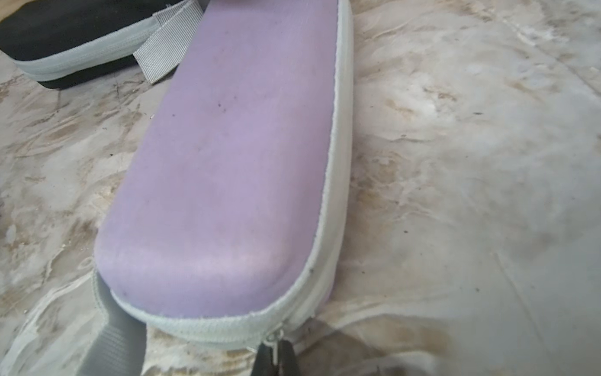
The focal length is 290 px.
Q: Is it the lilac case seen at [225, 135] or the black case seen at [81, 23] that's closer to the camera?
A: lilac case
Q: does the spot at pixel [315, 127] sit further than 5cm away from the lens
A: yes
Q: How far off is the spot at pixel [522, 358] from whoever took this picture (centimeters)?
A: 9.6
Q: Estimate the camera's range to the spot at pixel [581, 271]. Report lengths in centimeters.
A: 10.5
